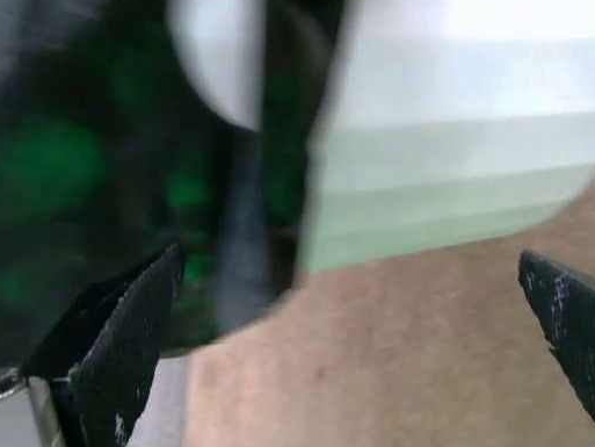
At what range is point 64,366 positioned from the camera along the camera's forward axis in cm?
6.7

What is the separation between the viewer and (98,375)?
71 millimetres

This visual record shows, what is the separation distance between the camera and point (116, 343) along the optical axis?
0.078 metres

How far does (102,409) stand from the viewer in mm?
72

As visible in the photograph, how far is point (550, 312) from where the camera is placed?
0.102 metres

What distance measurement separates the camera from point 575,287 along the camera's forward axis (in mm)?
92

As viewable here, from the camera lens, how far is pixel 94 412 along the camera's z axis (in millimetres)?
70

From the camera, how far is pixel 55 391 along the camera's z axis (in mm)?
64

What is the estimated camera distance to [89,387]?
68mm

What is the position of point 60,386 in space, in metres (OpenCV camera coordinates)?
(-0.041, 0.021, 0.064)
